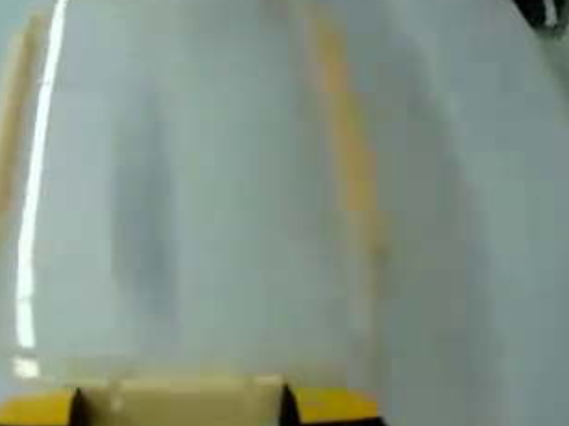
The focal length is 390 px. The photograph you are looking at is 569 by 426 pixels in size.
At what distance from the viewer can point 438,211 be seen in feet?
0.76

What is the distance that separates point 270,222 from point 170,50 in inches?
4.23

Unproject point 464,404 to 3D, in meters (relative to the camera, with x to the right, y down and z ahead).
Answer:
(0.119, 0.113, 0.201)

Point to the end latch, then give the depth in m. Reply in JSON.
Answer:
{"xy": [180, 421], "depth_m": 0.104}

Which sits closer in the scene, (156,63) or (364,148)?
(156,63)

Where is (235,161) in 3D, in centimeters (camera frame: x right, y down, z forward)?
(-2.4, -2.6, 19.3)

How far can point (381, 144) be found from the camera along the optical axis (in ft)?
0.79

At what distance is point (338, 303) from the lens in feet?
0.64

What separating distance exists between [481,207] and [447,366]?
100mm

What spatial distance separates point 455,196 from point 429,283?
0.06 m

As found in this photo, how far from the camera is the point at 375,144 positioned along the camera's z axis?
24.1 cm

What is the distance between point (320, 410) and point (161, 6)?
0.688 ft

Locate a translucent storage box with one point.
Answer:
(180, 155)

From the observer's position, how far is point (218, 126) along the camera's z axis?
195 millimetres

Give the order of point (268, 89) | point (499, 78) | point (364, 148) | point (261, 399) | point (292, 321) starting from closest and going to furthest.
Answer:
point (261, 399) < point (292, 321) < point (268, 89) < point (364, 148) < point (499, 78)

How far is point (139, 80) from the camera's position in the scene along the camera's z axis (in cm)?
19.0

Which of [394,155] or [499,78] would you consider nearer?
[394,155]

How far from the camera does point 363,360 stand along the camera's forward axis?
0.20 meters

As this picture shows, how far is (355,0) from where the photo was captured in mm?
277
